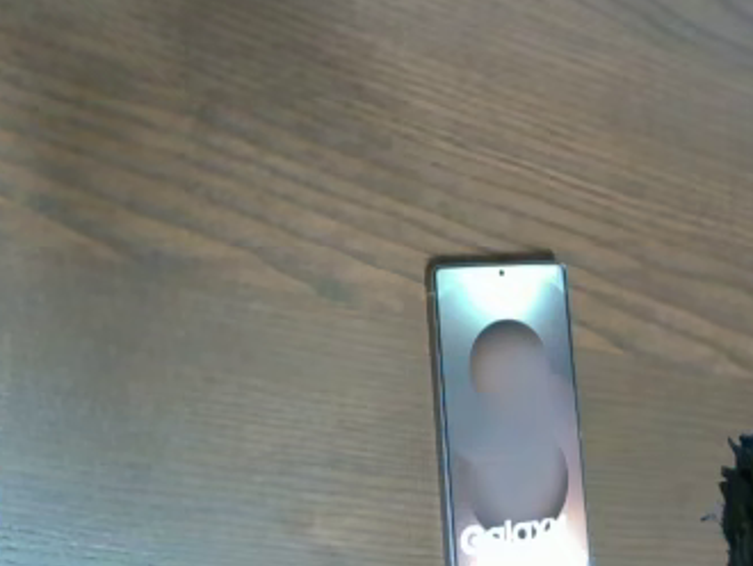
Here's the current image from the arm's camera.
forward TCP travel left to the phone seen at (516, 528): 0.181m
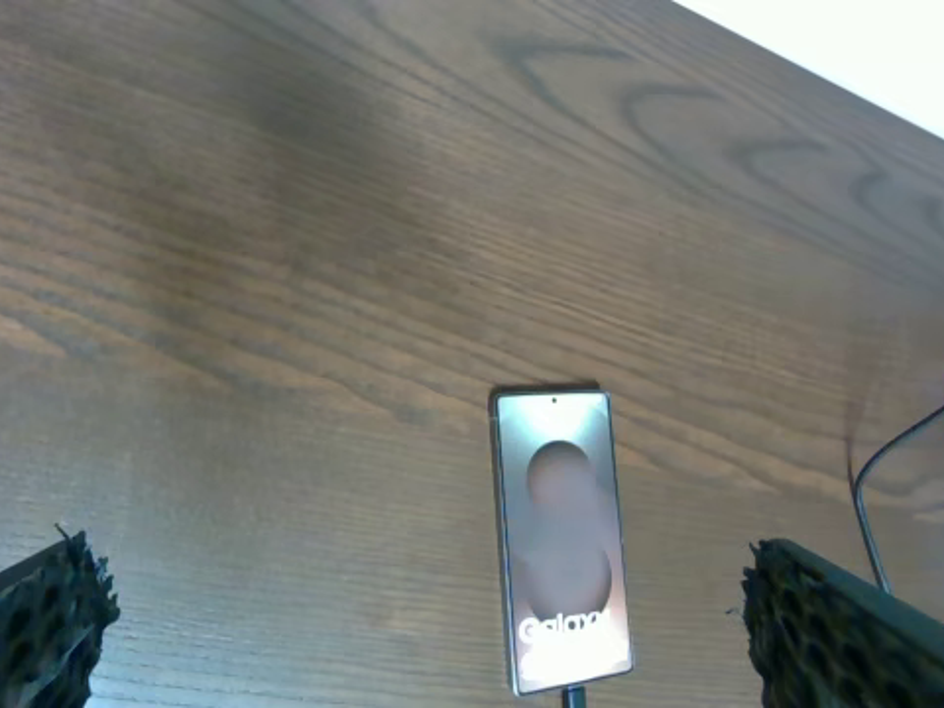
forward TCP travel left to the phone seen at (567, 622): 0.180m
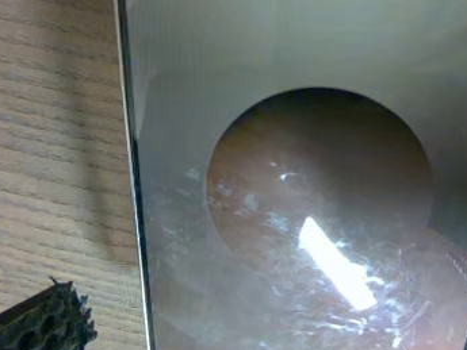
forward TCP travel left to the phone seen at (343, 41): 0.009m
